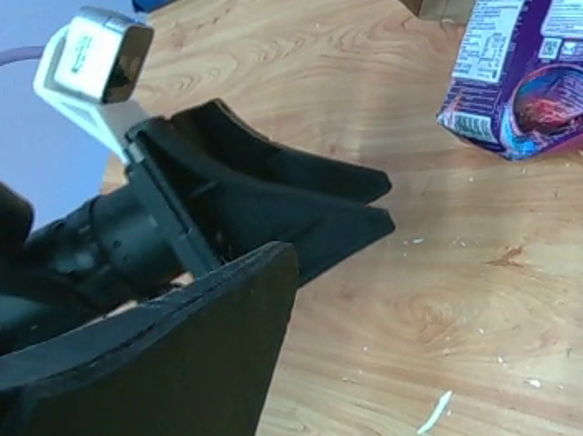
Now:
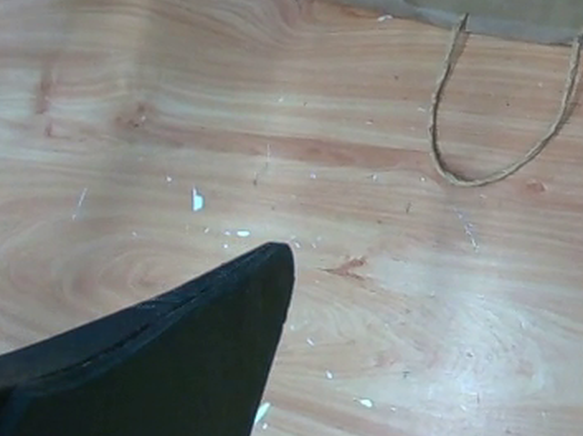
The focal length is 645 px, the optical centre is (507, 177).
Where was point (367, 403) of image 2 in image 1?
[536, 383]
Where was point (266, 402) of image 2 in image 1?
[448, 391]
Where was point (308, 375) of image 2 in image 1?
[481, 362]
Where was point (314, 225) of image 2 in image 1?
[475, 223]
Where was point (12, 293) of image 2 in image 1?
hidden
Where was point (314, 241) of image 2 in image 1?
[476, 238]
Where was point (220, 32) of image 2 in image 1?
[387, 72]
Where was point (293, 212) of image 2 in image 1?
[457, 214]
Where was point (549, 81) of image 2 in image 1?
out of view
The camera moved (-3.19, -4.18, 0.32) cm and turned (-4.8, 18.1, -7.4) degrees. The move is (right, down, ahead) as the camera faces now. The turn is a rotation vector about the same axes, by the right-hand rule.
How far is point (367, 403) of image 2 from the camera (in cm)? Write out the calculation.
Match in image 1: (536, 383)
Lens distortion: small
Corrected for the turn = (536, 383) rotated by (4.8, -18.1, 7.4) degrees = (306, 321)
Shift in y = 321 - 403 = -82 px
Pixels from centre = 321 - 177 = 144 px
Depth = (focal length * move down - pixels from centre * move ahead) / shift = (645 * (-4.18) - 144 * 0.32) / (-82) = (-2696.1 - 46.08) / (-82) = -2742.18 / (-82) = 33.4 cm
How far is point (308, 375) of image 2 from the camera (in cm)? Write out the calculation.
Match in image 1: (481, 362)
Lens distortion: small
Corrected for the turn = (481, 362) rotated by (4.8, -18.1, 7.4) degrees = (248, 297)
Shift in y = 297 - 375 = -78 px
Pixels from centre = 297 - 177 = 120 px
Depth = (focal length * move down - pixels from centre * move ahead) / shift = (645 * (-4.18) - 120 * 0.32) / (-78) = (-2696.1 - 38.4) / (-78) = -2734.5 / (-78) = 35.1 cm
